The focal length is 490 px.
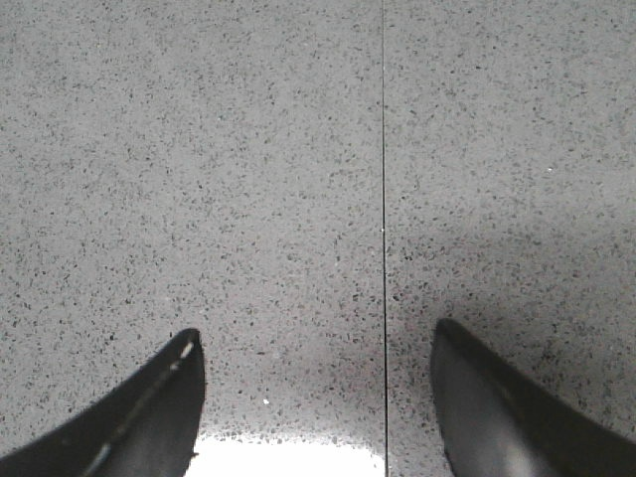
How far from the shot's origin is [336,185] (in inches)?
12.08

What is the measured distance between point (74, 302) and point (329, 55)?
23.3cm

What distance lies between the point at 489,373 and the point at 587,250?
218mm

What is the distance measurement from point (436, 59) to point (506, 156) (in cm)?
8.1

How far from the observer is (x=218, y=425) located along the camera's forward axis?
0.277 meters

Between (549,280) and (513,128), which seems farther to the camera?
(513,128)

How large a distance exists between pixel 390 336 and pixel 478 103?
6.05 inches

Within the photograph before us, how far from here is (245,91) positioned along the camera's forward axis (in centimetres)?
33.8

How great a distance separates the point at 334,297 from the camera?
11.28 inches

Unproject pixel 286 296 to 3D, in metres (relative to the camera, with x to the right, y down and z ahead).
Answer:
(-0.017, 0.041, 0.291)

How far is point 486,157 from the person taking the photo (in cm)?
29.6

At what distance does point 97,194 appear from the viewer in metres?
0.334

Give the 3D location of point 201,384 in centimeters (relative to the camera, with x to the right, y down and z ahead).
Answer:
(-2.5, 3.4, 10.7)

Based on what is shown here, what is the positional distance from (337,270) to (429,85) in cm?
13.4

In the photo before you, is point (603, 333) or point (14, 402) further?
point (14, 402)

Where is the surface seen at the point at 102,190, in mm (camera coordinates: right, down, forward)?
(-144, -25, 334)

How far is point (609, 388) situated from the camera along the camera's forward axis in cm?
25.0

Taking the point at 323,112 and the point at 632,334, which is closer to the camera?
the point at 632,334

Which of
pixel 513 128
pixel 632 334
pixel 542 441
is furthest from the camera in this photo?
pixel 513 128

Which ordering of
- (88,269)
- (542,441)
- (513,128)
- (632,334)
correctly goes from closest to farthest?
(542,441) < (632,334) < (513,128) < (88,269)

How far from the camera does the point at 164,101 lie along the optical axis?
13.67 inches

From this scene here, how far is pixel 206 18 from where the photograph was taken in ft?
1.191

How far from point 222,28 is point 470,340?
32.2 centimetres
